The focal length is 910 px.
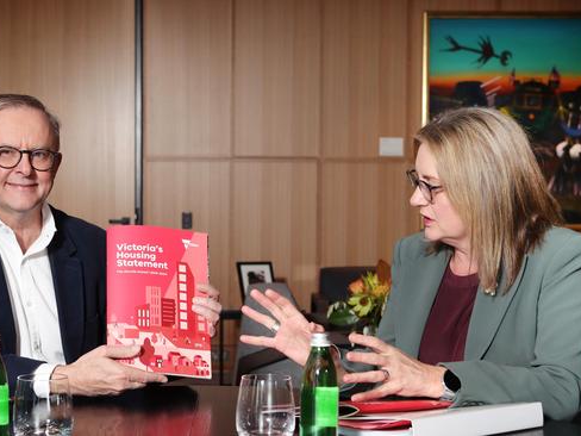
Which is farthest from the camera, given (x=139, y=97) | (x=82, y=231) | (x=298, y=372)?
(x=139, y=97)

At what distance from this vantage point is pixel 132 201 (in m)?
6.97

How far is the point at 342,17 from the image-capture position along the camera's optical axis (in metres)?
7.00

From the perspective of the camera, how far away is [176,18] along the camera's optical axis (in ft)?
22.7

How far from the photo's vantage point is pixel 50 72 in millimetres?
6864

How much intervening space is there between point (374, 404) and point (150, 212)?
523cm

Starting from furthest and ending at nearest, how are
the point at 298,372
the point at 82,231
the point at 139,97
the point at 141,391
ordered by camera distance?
the point at 139,97 > the point at 298,372 > the point at 82,231 > the point at 141,391

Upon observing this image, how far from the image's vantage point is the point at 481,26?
7.13 meters

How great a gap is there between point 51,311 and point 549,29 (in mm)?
5599

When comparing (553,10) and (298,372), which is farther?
(553,10)

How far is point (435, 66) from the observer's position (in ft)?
23.3

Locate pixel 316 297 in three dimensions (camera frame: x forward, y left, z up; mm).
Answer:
(6504, -182, -563)

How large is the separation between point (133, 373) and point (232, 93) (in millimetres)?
5003

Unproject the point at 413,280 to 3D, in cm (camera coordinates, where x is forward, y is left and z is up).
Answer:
(261, -35, -18)

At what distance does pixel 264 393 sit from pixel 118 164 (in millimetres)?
5558

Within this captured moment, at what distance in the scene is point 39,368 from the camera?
2.15 meters

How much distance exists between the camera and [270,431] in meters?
1.61

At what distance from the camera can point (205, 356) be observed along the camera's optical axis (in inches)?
85.8

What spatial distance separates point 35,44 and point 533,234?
5353 millimetres

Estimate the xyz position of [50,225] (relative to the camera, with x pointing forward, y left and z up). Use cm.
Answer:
(266, 71, -2)

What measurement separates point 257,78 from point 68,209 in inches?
69.5

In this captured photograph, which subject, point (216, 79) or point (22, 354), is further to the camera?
point (216, 79)

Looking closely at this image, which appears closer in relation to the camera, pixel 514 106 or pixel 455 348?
pixel 455 348
